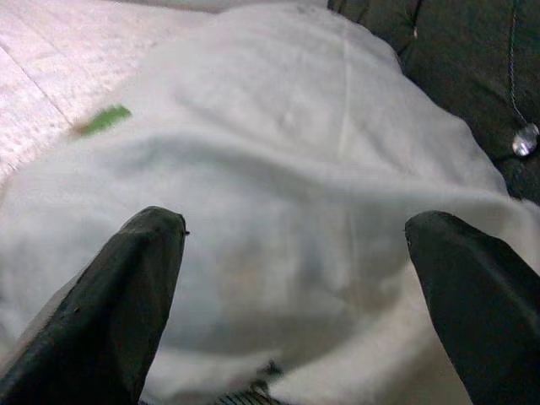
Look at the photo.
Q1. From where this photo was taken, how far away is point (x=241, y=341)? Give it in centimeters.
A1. Around 16.8 cm.

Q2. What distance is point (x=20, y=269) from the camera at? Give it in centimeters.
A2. I'd estimate 16.9 cm.

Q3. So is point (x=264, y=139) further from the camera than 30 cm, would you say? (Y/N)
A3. N

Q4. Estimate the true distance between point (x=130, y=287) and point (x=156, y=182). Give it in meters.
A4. ~0.113 m

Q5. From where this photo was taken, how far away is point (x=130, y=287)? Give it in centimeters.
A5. Close to 6.7 cm.

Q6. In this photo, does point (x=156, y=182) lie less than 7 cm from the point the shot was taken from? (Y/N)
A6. N

